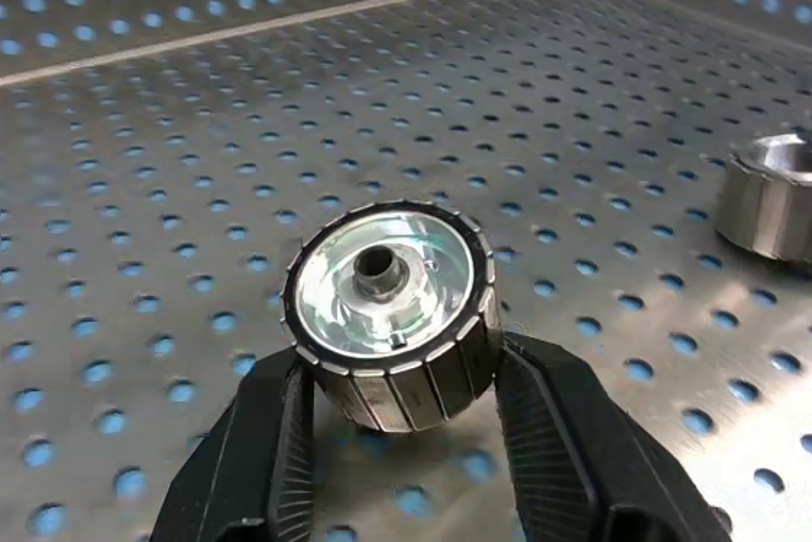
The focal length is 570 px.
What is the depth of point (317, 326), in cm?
9.4
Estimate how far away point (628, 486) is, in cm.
6.0
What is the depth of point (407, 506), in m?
0.11
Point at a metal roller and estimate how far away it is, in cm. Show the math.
Position in the image: (388, 297)
Edges: (378, 203), (403, 432)
Span in the image = √((403 − 378)² + (432 − 203)²) = 230 px
Real span ≈ 4.1 cm
Distance = focal length × real span / span in the image = 570 × 4.1 / 230 = 10.2 cm
